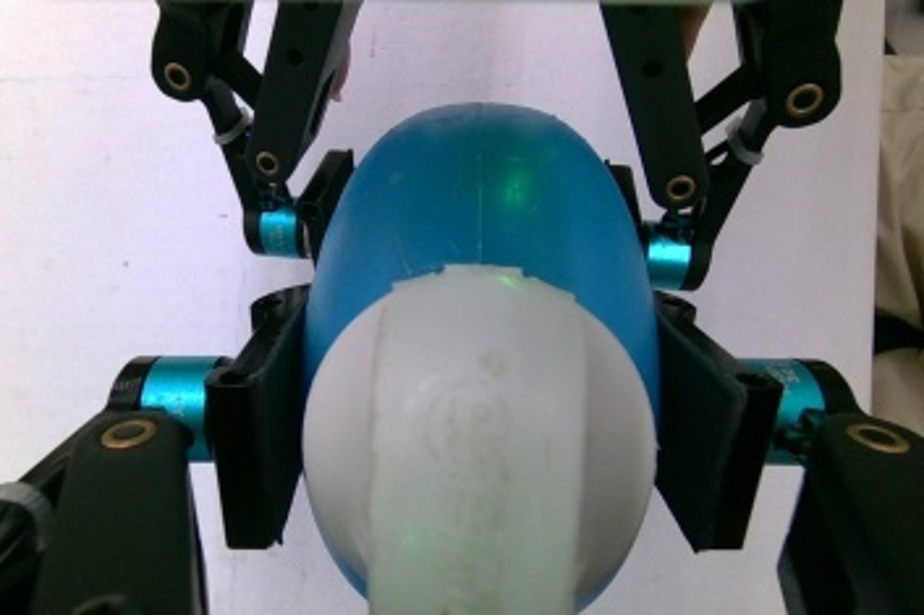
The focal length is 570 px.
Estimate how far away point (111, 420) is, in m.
0.07
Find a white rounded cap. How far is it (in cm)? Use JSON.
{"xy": [480, 425], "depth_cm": 5.6}
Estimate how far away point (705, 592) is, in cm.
26.1
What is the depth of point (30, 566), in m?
0.07
